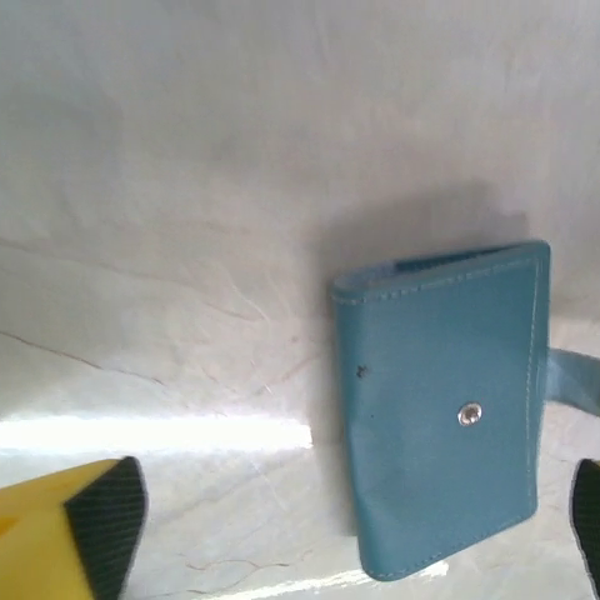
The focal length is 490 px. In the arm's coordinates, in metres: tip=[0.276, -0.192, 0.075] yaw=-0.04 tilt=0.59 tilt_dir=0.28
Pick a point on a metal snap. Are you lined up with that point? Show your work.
Metal snap: at (470, 413)
Spot straight below the gripper: (246, 378)
Offset right in the image ≈ 0.065 m
Offset up in the image ≈ -0.018 m
Image right, in the arm's axes = (cos(yaw), sin(yaw)) = (cos(-0.04), sin(-0.04)) = (0.999, -0.040)
Image up, in the arm's axes = (-sin(yaw), cos(yaw)) = (0.040, 0.999)
Move = offset right × image right + offset up × image up = 0.065 × (0.999, -0.040) + (-0.018) × (0.040, 0.999) = (0.064, -0.021) m
Target = tip + move = (0.276, -0.192) + (0.064, -0.021) = (0.340, -0.213) m
Length of the move = √(0.064² + (-0.021)²) = 0.067 m
Lined up (within 0.02 m)? 0.067 ≥ 0.02, so no
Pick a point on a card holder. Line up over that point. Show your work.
Card holder: at (443, 334)
Spot straight below the gripper: (246, 378)
Offset right in the image ≈ 0.053 m
Offset up in the image ≈ 0.010 m
Image right, in the arm's axes = (cos(yaw), sin(yaw)) = (cos(-0.04), sin(-0.04)) = (0.999, -0.040)
Image up, in the arm's axes = (-sin(yaw), cos(yaw)) = (0.040, 0.999)
Move = offset right × image right + offset up × image up = 0.053 × (0.999, -0.040) + 0.010 × (0.040, 0.999) = (0.053, 0.008) m
Target = tip + move = (0.276, -0.192) + (0.053, 0.008) = (0.329, -0.184) m
Length of the move = √(0.053² + 0.008²) = 0.054 m
Lined up before the move (within 0.02 m)? 0.054 ≥ 0.02, so no
